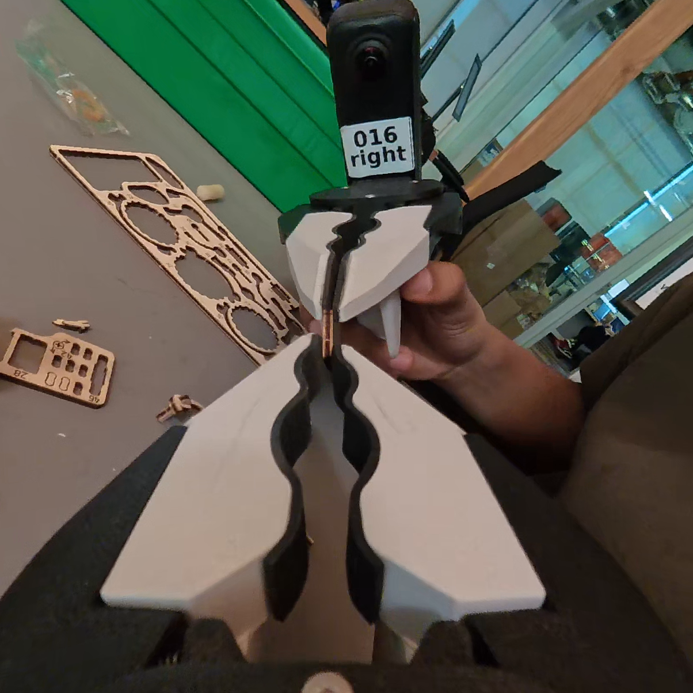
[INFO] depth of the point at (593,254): 4.969 meters
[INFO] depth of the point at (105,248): 0.230 meters
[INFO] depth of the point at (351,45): 0.240 meters
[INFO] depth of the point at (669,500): 0.208 meters
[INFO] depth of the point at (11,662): 0.052 meters
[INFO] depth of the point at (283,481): 0.081 meters
